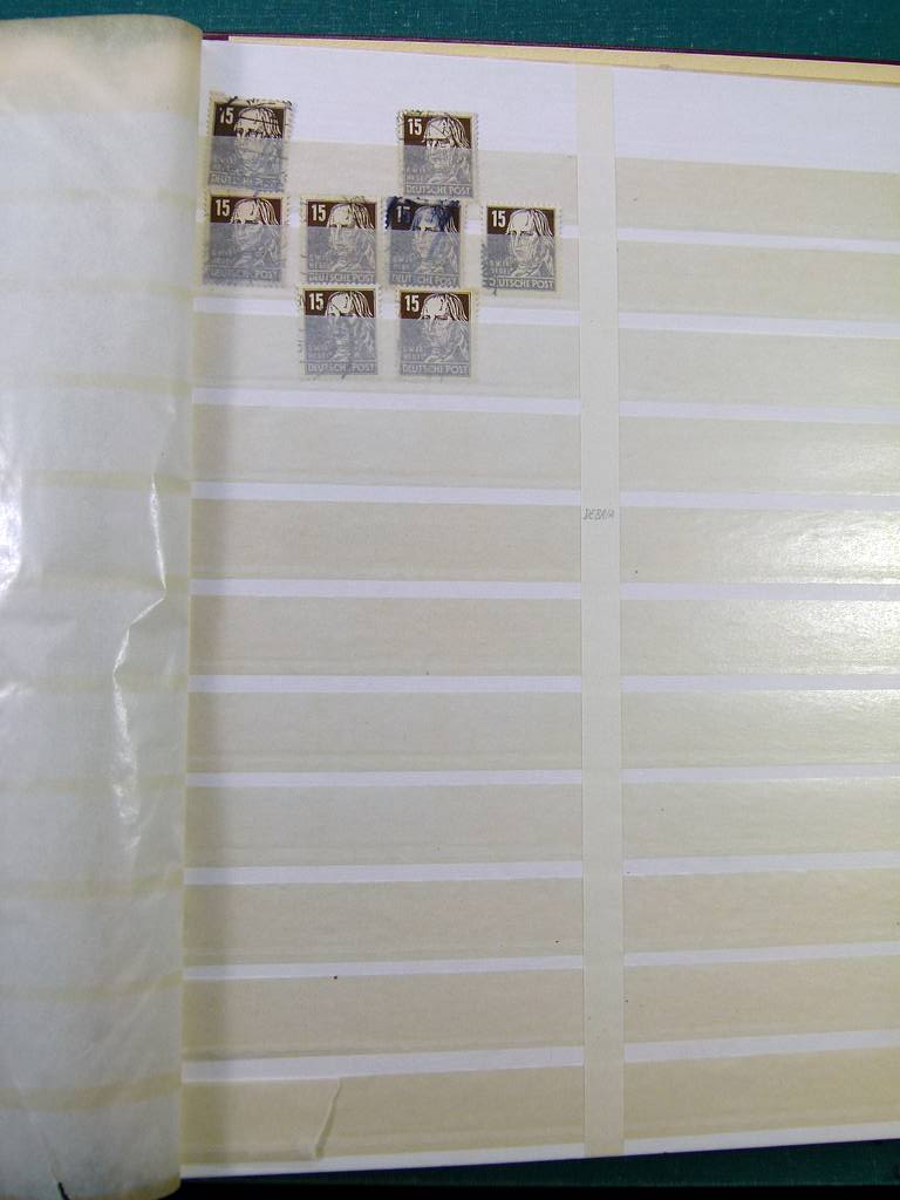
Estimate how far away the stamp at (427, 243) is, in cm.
30.8
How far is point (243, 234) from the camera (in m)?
0.301
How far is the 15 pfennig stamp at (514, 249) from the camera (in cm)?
31.1
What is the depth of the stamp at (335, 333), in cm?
30.4
